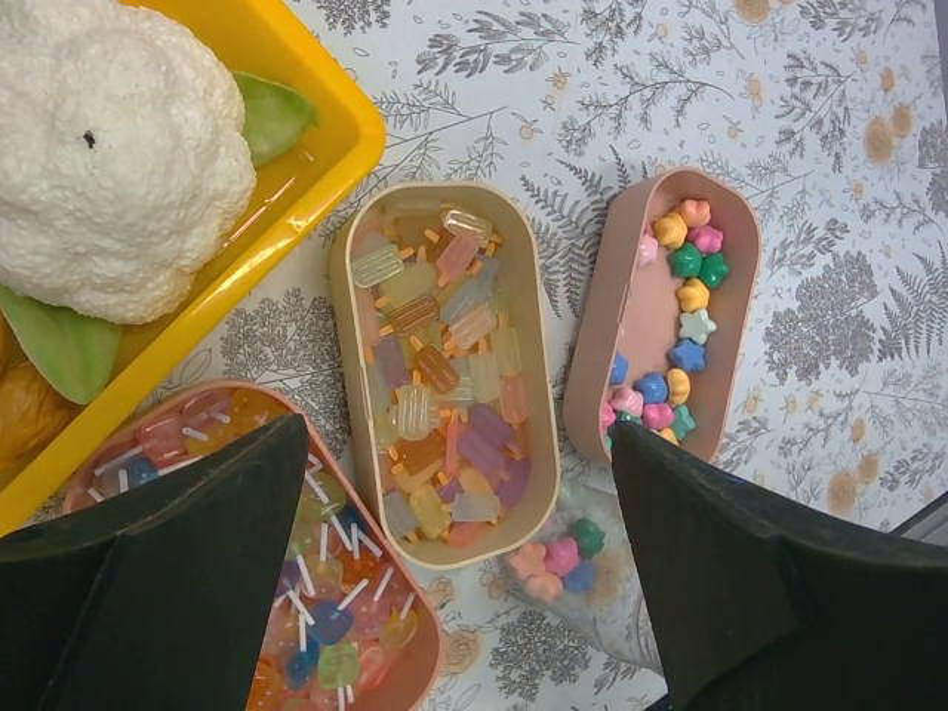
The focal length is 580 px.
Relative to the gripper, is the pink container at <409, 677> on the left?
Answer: yes
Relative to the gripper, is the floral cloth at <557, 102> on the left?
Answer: no
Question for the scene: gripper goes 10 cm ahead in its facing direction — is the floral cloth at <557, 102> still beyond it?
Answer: yes
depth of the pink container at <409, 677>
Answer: 29.4 cm
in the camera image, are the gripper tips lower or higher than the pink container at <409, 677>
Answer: higher
